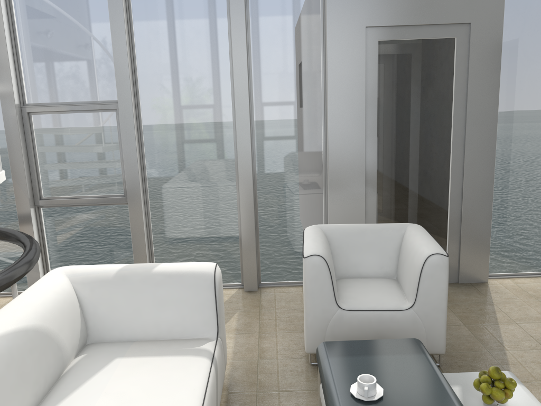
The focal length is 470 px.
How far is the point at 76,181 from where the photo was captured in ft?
12.8

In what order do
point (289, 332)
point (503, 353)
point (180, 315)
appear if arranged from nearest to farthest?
point (180, 315) < point (503, 353) < point (289, 332)

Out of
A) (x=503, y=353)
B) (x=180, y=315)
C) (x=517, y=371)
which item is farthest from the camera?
(x=503, y=353)

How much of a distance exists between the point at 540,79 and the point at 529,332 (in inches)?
79.2

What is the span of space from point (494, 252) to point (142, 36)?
3.44 metres

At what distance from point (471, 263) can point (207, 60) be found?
2.75 metres

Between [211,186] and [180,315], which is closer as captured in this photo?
[180,315]

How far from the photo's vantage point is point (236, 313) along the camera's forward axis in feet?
11.7

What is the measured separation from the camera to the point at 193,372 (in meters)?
2.10

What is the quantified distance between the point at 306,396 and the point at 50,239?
265 cm

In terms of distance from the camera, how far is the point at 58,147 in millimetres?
3848

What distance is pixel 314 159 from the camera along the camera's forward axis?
12.7ft

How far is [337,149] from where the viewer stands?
375cm

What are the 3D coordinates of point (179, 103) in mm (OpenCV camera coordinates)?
(-731, -804, 3781)

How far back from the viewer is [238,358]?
2928 millimetres

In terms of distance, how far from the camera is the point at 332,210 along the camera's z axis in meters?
3.85

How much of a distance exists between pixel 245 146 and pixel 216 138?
0.91 feet

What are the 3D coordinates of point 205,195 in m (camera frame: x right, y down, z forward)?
(-0.54, -0.06, 3.94)

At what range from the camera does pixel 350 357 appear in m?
2.16

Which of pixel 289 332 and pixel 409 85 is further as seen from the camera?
pixel 409 85

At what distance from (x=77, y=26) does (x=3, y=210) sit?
1.65 metres

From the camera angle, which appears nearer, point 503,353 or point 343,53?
point 503,353

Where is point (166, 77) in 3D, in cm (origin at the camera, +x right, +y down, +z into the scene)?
(-83, -100, 374)
